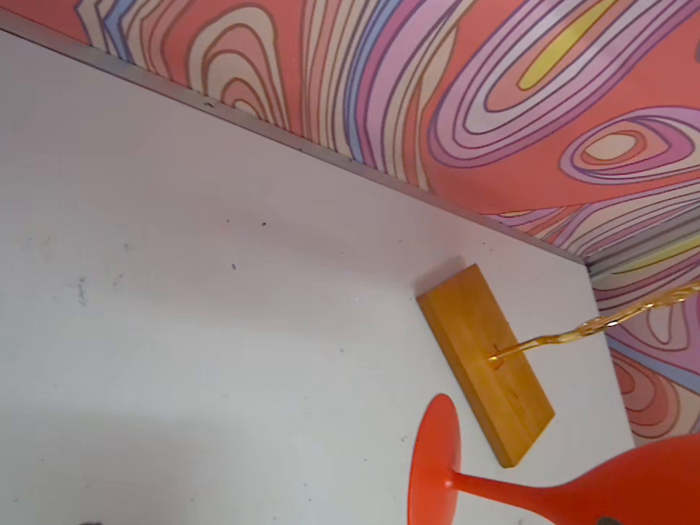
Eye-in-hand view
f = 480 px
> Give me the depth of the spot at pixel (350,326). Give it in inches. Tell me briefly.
The distance from the camera to the spot at pixel (350,326) is 20.3 inches.
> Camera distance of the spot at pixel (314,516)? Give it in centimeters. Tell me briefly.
In camera coordinates, the spot at pixel (314,516) has a depth of 41.0 centimeters.
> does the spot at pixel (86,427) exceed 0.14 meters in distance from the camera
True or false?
true
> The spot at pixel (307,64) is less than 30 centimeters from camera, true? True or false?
false
